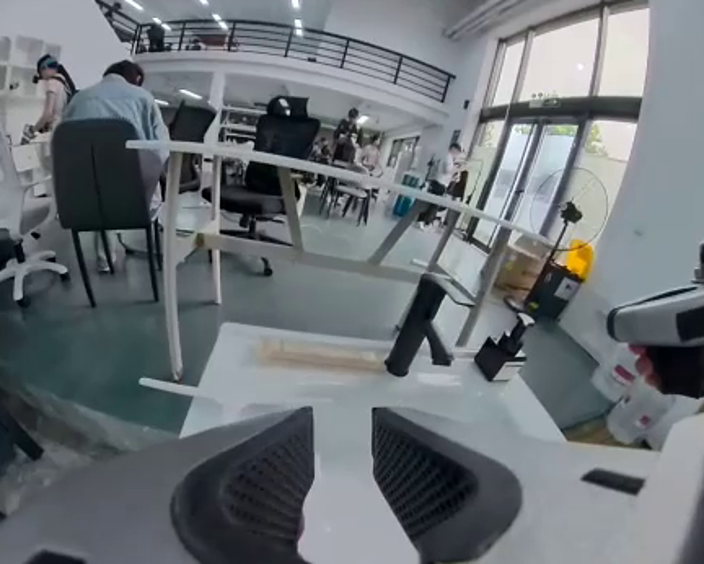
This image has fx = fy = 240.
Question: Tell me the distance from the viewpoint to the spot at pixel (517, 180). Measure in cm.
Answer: 348.7 cm.

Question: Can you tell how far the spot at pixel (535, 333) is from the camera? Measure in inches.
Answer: 75.1 in.

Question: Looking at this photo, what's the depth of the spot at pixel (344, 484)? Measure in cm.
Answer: 22.6 cm.

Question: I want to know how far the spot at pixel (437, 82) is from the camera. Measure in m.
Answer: 4.858 m.

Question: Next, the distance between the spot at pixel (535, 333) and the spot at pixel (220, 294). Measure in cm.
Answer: 248.1 cm.

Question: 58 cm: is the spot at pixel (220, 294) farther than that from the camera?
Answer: Yes.

